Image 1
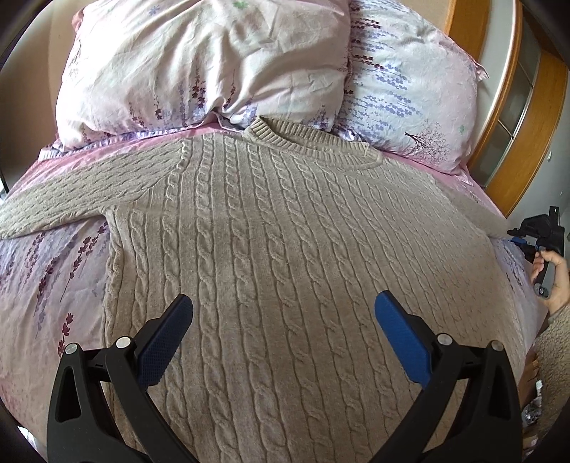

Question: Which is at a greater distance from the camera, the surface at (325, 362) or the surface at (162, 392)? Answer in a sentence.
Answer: It's the surface at (325, 362).

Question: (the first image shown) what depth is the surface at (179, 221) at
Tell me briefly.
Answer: Approximately 6.3 in.

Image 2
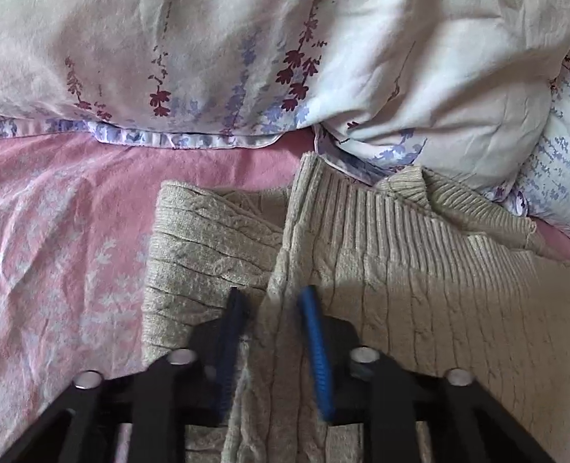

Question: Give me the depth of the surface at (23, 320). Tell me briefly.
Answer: 3.9 in from the camera.

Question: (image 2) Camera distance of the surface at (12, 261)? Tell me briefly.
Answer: Roughly 4.3 in.

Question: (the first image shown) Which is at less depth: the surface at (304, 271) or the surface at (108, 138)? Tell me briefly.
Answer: the surface at (304, 271)

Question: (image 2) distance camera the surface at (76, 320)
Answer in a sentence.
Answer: That's 4.4 in.

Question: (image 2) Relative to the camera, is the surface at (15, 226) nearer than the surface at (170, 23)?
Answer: no

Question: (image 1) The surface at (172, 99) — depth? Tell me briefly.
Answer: About 9.3 in.

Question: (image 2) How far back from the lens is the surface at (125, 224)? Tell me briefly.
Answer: 5.6 in, roughly.

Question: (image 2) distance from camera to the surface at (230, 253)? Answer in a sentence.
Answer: The camera is 5.1 in from the surface at (230, 253).

